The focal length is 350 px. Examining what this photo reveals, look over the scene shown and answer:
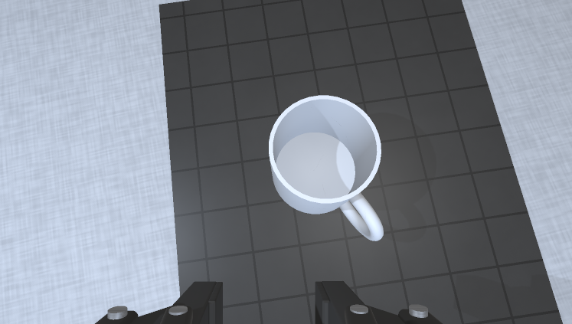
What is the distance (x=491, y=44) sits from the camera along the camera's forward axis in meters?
0.354

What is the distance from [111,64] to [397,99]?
288 millimetres

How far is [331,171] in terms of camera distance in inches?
12.44

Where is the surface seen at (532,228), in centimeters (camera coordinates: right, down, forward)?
(21.6, 5.8, 30.9)

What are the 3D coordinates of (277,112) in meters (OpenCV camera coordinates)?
(-0.008, -0.047, 0.333)

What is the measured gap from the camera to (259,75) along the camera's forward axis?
343mm

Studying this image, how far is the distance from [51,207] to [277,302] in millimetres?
224

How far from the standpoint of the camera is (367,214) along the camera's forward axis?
0.793 feet

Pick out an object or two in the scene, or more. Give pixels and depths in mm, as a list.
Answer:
- mug (327,159): 319 mm

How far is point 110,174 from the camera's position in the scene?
12.56 inches

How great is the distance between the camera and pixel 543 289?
297 millimetres

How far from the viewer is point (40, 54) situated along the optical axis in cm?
34.8

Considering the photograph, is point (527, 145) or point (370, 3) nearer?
point (527, 145)

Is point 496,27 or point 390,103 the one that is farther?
point 496,27

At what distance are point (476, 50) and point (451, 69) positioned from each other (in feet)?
0.112

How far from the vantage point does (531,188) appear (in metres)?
0.319

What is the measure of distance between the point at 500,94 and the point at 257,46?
0.242m

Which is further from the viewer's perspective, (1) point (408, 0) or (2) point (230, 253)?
(1) point (408, 0)
